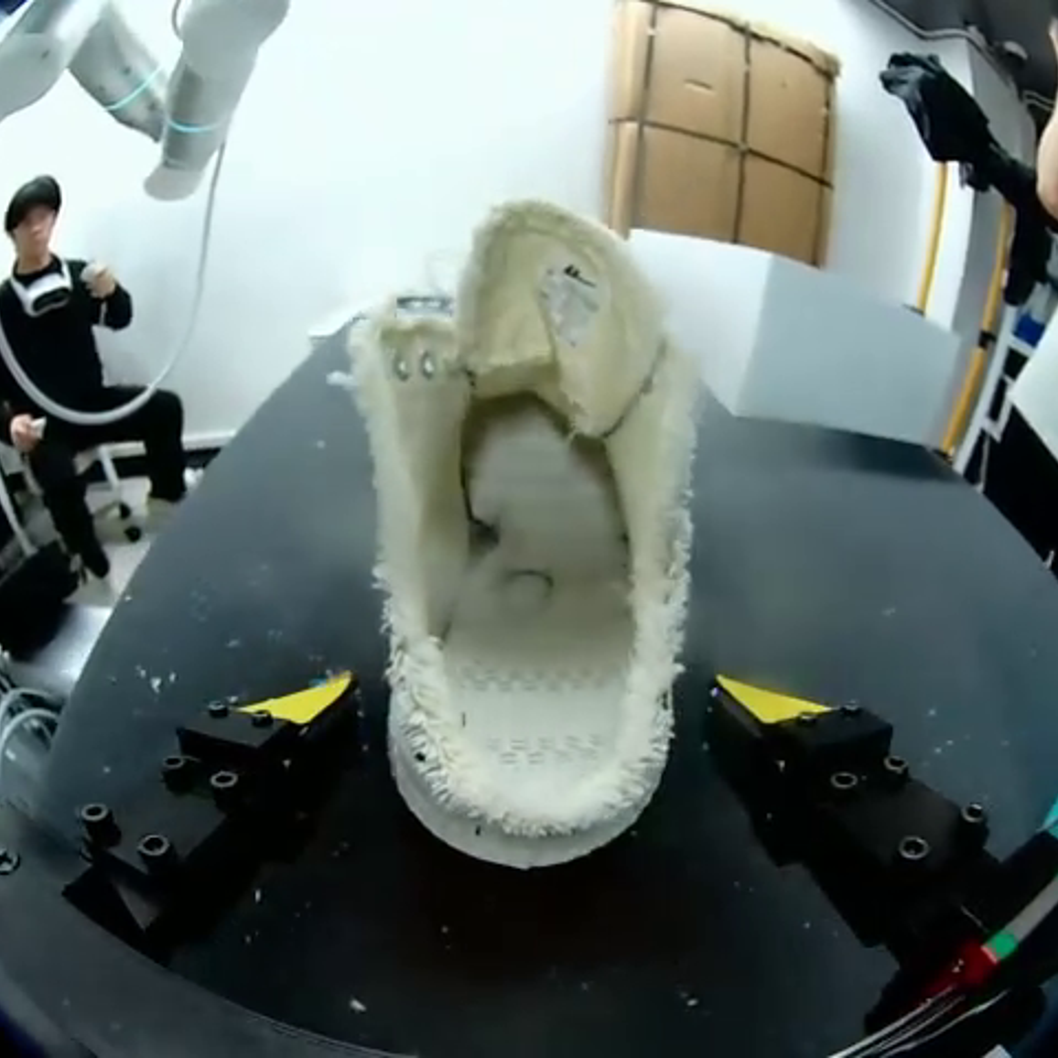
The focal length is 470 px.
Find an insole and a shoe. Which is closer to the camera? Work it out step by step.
Insole: at (541, 638), depth ≈ 14.9 cm
Shoe: at (481, 397), depth ≈ 19.8 cm
Compare the depths: 14.9 < 19.8
Closer to the camera: insole
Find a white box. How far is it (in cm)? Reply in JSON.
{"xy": [790, 340], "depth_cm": 32.3}
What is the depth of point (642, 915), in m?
0.09
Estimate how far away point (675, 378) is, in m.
0.12
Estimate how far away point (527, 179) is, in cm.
115.7
